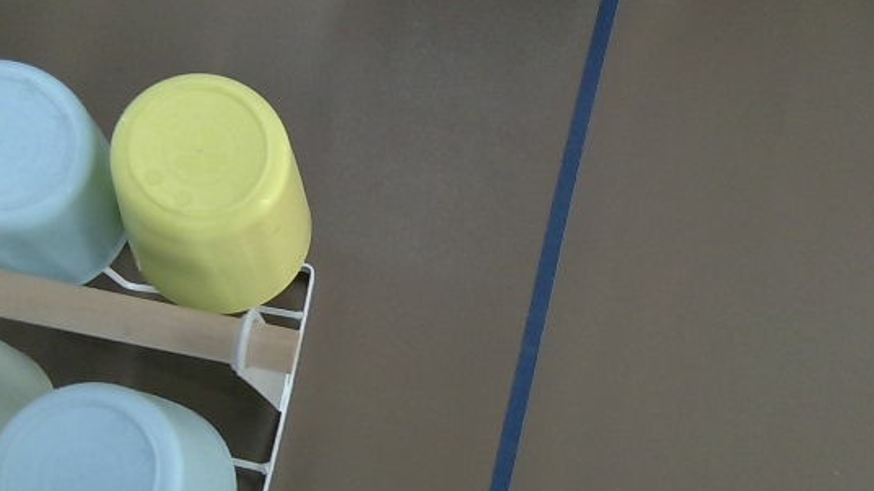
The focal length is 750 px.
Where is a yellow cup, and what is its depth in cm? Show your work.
Location: (214, 205)
Edge pixels: (122, 220), (297, 166)
Size in pixels = sqrt((297 - 122)^2 + (220 - 166)^2) = 183 px
True size ≈ 5.9 cm
Depth = focal length * true size / size in pixels = 750 * 5.9 / 183 = 24.2 cm
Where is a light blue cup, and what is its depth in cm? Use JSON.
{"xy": [113, 482], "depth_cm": 21.7}
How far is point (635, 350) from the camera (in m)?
0.400
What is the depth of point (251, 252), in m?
0.258
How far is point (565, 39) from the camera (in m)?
0.428
